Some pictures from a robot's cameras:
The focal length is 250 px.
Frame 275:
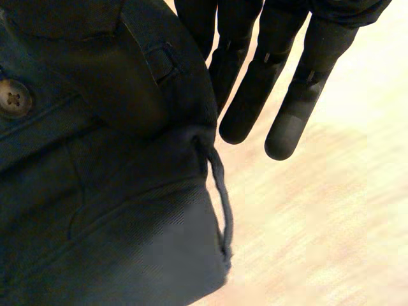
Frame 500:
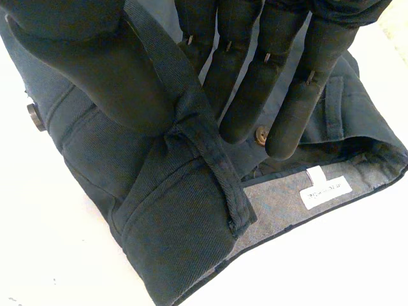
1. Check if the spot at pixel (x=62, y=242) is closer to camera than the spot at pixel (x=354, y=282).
yes
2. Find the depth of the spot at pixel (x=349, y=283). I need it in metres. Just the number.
0.316
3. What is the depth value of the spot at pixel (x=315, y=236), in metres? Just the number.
0.320
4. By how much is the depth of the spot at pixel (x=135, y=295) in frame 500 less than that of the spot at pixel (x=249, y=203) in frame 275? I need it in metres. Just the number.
0.297
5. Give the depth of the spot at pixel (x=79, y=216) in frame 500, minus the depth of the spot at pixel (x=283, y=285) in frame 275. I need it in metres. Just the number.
-0.297
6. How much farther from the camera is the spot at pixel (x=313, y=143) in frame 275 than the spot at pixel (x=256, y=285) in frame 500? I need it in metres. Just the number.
0.237
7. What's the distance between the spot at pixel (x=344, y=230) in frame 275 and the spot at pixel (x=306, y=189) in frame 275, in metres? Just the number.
0.113
